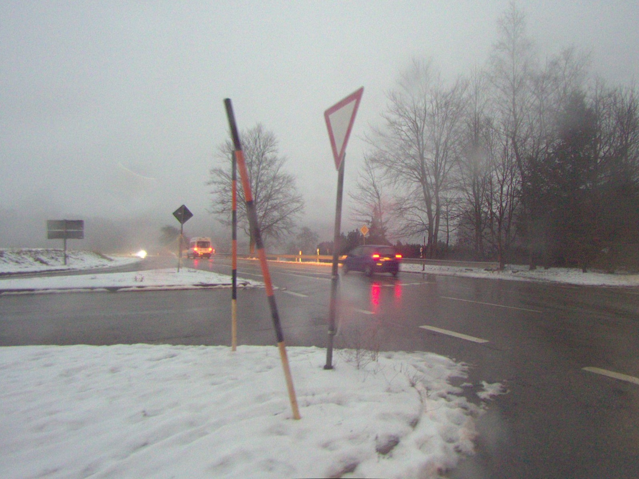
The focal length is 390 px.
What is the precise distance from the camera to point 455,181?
25.5 m

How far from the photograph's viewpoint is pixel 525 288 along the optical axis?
12533 mm

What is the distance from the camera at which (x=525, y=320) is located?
7.44 meters

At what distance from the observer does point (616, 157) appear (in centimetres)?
2295

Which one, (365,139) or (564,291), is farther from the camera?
(564,291)

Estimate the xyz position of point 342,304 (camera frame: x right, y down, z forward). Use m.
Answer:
(0.56, 1.49, 9.31)

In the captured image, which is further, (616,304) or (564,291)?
(564,291)

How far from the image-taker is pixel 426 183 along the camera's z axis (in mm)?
31812

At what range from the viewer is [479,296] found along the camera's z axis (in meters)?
10.7

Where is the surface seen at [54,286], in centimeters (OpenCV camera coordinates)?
(-694, 119, 1074)

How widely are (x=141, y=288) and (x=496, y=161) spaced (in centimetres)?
2005

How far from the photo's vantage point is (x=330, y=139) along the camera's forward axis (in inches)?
163

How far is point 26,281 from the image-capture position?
10656 millimetres

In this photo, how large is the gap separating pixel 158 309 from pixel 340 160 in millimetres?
5865

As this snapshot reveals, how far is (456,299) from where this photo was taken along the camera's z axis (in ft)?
33.1

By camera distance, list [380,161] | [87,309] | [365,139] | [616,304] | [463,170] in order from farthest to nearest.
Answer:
[380,161]
[463,170]
[616,304]
[87,309]
[365,139]

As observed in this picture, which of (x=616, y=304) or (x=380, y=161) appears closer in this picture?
(x=616, y=304)

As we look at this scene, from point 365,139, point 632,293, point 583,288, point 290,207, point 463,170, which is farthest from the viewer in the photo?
point 290,207

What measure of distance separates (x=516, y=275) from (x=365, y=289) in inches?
374

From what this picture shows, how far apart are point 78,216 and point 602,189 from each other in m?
34.4

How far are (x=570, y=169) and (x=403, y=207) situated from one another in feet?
41.7

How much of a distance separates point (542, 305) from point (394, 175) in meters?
22.2

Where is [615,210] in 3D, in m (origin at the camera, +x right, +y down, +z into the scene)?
(18.52, -1.74, 23.57)
